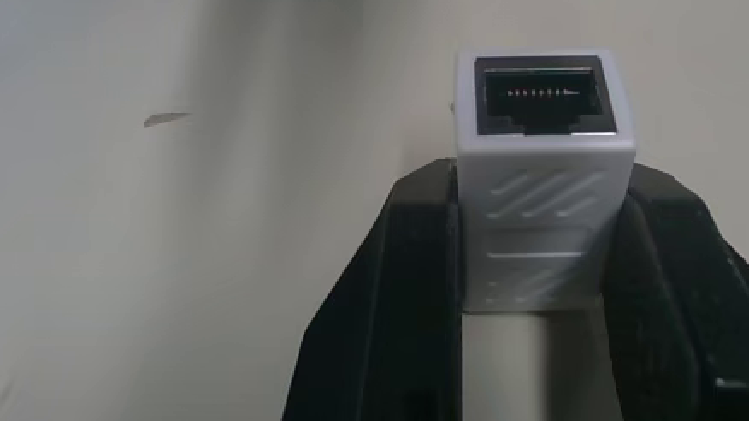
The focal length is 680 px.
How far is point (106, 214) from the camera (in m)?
0.107
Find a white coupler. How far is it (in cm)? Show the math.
Pixel: (541, 163)
Opposite edges: (459, 184), (629, 179)
Apparent size = √((629 − 459)² + (184 − 179)²) = 170 px
Physical size ≈ 2.0 cm
Distance from the camera = focal length × physical size ÷ apparent size = 680 × 2.0 ÷ 170 = 8.0 cm
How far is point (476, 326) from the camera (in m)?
0.097
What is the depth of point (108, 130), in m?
0.117
